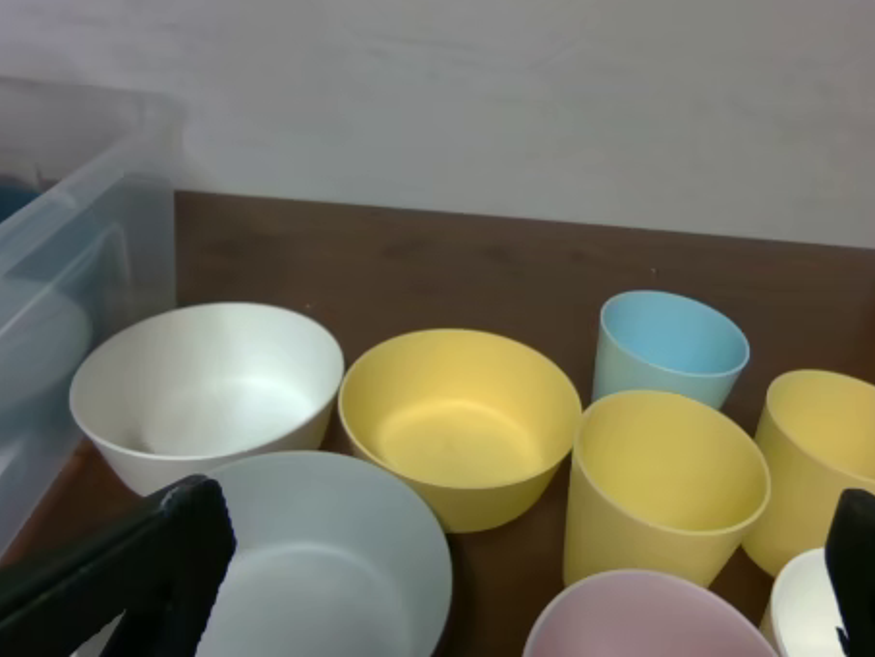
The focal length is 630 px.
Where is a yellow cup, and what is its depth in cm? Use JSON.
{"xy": [669, 484], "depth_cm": 28.3}
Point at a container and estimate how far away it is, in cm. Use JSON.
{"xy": [64, 273], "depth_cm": 26.0}
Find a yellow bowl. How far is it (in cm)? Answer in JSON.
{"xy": [458, 404], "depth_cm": 36.6}
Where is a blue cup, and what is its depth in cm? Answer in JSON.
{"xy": [673, 346], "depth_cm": 35.4}
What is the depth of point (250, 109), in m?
0.54
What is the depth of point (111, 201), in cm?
29.2
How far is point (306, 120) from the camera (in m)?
0.55
